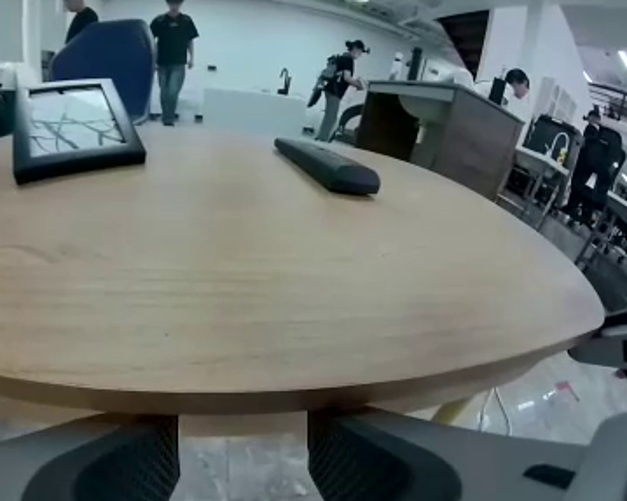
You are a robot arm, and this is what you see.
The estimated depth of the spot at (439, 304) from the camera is 123 mm.
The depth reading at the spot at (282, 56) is 4453 mm.
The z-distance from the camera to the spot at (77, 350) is 52 mm.
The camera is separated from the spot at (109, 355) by 55 mm.
